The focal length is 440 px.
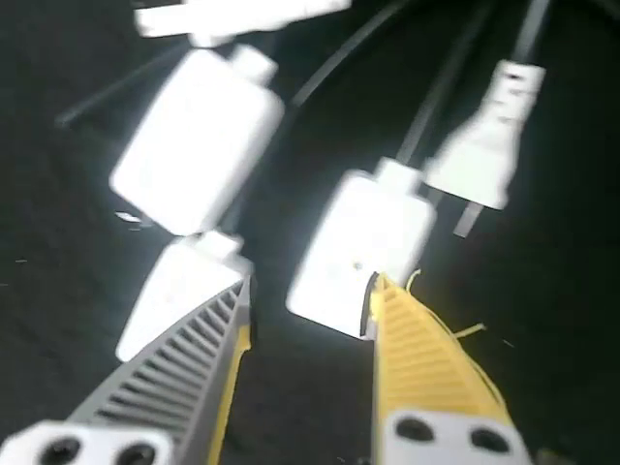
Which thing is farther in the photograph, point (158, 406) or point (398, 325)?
point (398, 325)

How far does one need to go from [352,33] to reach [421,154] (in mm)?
40

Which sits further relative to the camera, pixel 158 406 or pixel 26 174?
pixel 26 174

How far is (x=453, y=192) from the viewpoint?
0.126 metres

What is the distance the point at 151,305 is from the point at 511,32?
13.3cm

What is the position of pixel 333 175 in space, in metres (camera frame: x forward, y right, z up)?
(0.137, 0.011, 0.015)

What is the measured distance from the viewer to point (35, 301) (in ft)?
0.532

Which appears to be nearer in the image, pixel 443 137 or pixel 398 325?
pixel 398 325

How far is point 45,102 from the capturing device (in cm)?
14.0

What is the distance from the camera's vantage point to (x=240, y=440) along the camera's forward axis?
175mm

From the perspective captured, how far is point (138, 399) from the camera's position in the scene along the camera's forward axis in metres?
0.082

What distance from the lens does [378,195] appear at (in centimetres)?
12.3

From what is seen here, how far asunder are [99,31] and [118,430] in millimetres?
113

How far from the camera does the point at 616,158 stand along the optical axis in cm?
12.8

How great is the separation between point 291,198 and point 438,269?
53 millimetres

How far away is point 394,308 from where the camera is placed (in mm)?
112

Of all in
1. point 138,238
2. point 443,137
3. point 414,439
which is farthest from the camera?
point 138,238

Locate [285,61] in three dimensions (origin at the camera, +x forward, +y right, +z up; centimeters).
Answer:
(12.6, -0.4, 4.7)

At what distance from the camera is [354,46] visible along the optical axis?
0.398 feet

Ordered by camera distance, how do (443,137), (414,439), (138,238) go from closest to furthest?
1. (414,439)
2. (443,137)
3. (138,238)

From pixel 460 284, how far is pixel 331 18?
3.58 inches

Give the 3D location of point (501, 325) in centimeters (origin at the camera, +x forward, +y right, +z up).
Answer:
(14.9, 6.8, -3.4)

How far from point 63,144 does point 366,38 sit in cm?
10.0
